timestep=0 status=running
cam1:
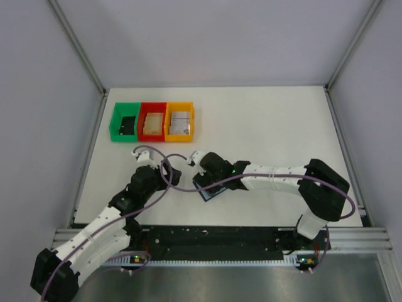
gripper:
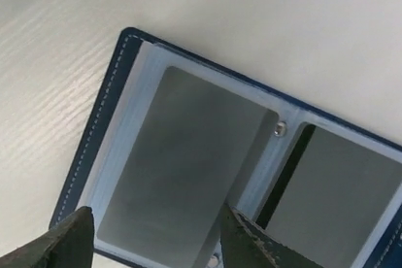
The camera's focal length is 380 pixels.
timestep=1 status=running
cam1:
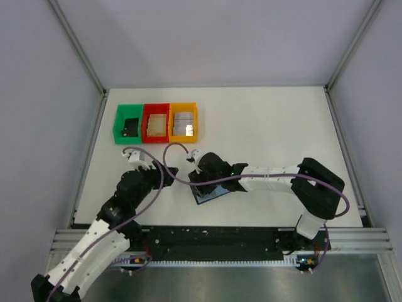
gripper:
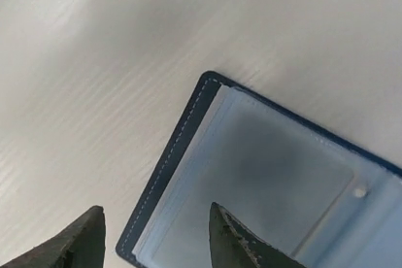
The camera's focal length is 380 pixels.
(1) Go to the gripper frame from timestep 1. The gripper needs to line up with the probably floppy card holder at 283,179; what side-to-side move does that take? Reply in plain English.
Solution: Maybe 0.053 metres right.
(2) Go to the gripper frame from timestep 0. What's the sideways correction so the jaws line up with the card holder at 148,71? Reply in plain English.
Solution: Approximately 0.004 metres left.
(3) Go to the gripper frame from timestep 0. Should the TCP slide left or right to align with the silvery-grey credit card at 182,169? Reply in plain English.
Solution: Right for the silvery-grey credit card at 182,169.
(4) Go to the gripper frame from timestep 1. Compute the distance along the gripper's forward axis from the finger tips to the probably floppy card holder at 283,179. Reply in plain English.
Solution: Looks like 0.017 metres.
